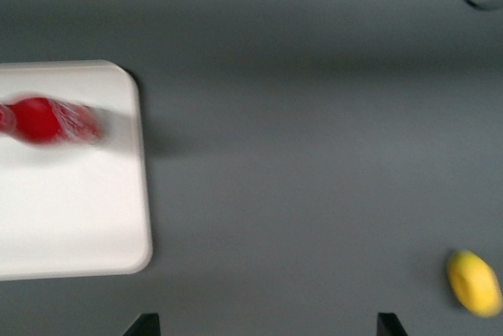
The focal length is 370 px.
### The small yellow lemon less wide than 0.04 meters?
No

### Where along the depth axis is the coke bottle, counting from the camera? Answer in metres.
0.338

### Give me the depth of the pale tray. Answer in metres.
0.464

### How long is the small yellow lemon in reality? Answer in metres.
0.088

### Work out how far the small yellow lemon at (473, 283) is from the coke bottle at (40, 119). Answer in metres.
0.510

